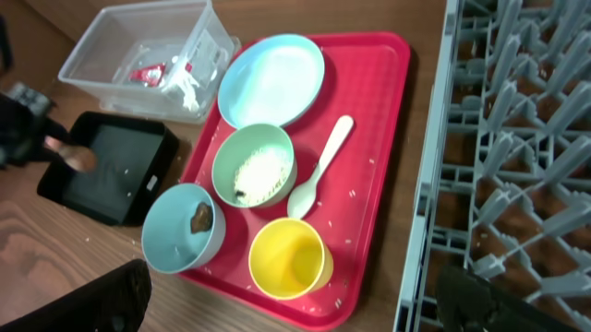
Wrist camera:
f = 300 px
Question: to get to the red tray at pixel 366,56, which way does the gripper go and how far on each axis
Answer: Right 0.107 m / up 0.034 m / forward 0.402 m

Question: How far away is the plate at pixel 271,82 from the hand's fingertips?
Answer: 0.433 m

